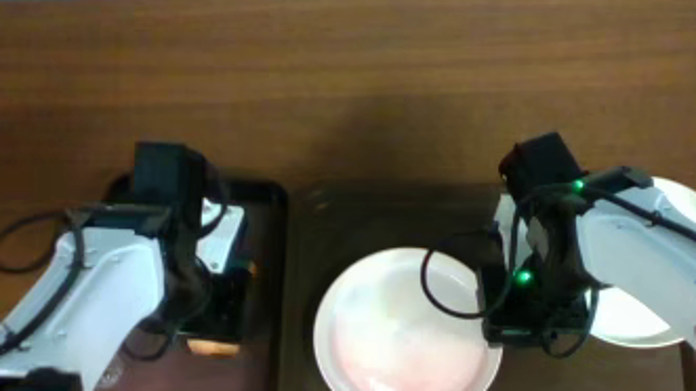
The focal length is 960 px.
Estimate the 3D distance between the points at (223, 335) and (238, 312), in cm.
2.4
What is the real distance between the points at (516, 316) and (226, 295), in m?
0.255
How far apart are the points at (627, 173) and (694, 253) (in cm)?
13.5
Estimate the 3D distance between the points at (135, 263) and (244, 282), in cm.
22.5
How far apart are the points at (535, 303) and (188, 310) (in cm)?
29.1
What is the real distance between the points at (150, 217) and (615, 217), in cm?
31.9
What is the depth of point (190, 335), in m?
0.839
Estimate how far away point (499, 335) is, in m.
0.838
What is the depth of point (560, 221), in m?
0.708
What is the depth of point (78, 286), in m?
0.573
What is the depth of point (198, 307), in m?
0.801
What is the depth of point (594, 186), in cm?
70.1
